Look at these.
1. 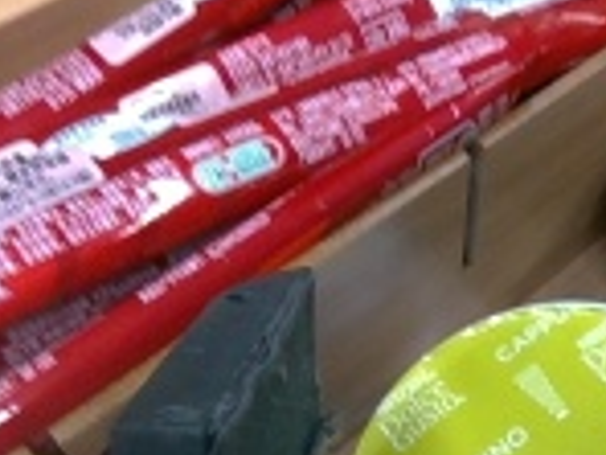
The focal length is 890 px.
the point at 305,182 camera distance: 12.6 cm
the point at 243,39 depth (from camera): 15.6 cm
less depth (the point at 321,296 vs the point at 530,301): the point at 321,296
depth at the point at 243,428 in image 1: 7.4 cm
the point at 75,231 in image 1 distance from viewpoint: 12.1 cm
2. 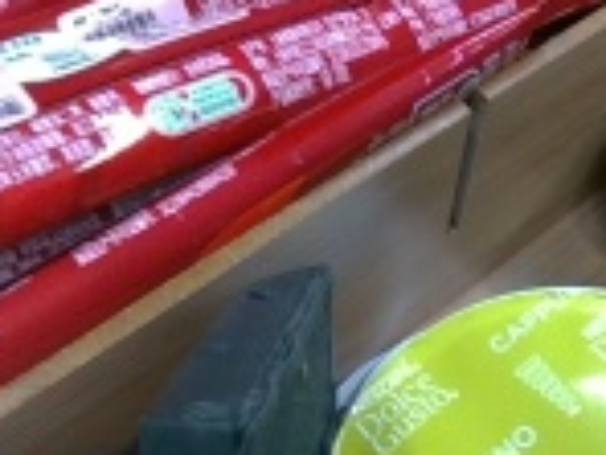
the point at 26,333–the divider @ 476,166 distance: 6.3 cm
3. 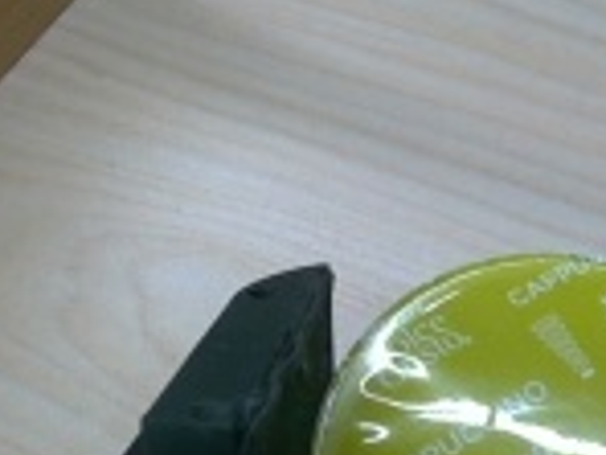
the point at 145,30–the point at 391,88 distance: 6.0 cm
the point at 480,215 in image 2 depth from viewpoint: 14.1 cm
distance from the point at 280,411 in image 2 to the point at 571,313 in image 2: 3.3 cm
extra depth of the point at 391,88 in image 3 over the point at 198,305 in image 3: 2.9 cm
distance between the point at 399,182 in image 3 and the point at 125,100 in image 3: 6.5 cm
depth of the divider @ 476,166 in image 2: 12.6 cm
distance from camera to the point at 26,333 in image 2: 9.9 cm
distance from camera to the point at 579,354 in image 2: 9.2 cm
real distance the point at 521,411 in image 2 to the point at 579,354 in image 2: 0.9 cm
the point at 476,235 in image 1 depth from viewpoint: 14.8 cm
